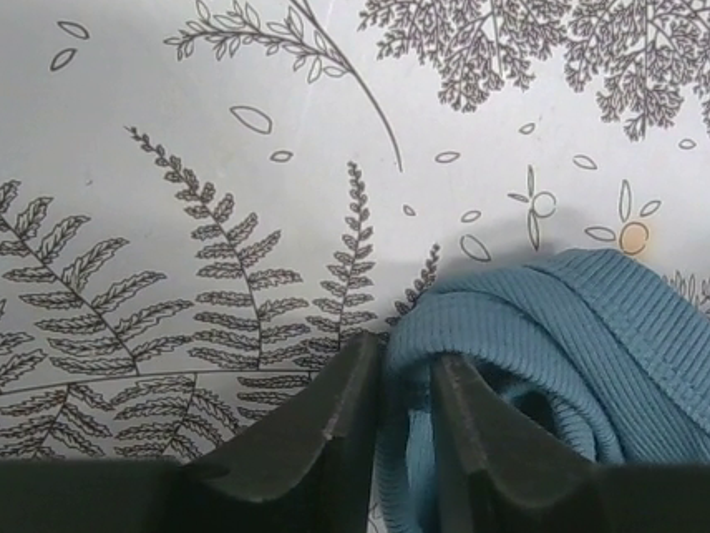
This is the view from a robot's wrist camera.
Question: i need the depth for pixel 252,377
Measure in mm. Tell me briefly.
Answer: Pixel 252,377 sits 145 millimeters from the camera.

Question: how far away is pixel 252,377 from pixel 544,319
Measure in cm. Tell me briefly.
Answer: The distance separating pixel 544,319 and pixel 252,377 is roughly 6.5 centimeters.

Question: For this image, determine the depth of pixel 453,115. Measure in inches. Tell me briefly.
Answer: Pixel 453,115 has a depth from the camera of 5.6 inches.

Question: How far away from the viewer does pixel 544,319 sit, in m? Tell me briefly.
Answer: In camera coordinates, pixel 544,319 has a depth of 0.139 meters.

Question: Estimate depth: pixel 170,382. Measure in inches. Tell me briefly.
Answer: Pixel 170,382 appears at a camera distance of 5.5 inches.

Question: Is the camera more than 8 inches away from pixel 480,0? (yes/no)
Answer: No.

